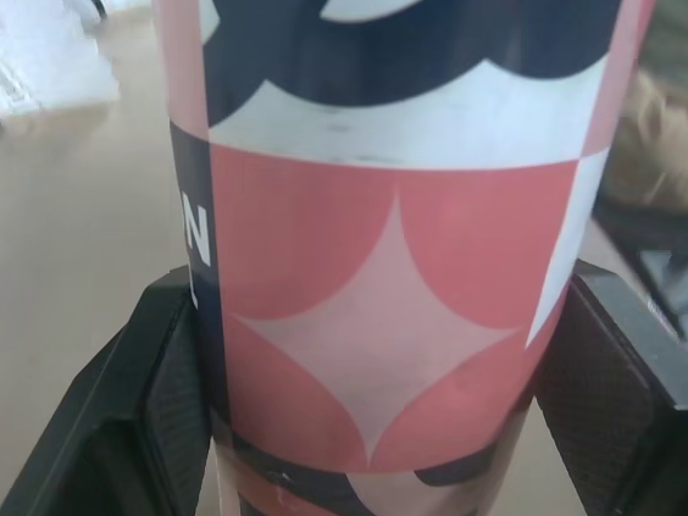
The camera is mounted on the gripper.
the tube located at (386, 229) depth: 5.2 cm
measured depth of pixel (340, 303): 5.4 cm
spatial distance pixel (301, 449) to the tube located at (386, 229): 3.2 cm
